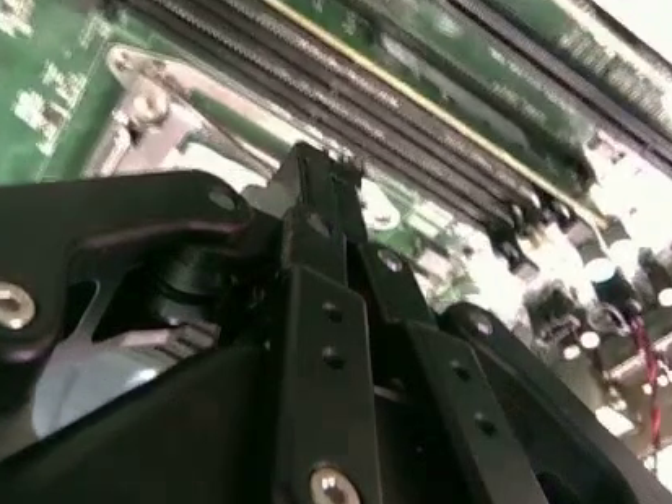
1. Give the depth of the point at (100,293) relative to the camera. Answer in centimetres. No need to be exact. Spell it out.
Nine centimetres.
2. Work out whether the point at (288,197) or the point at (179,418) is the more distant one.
The point at (288,197).
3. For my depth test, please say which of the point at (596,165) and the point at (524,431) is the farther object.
The point at (596,165).
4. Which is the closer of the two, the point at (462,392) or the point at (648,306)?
The point at (462,392).
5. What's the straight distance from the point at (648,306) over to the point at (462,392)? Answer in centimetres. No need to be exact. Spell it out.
Seventeen centimetres.
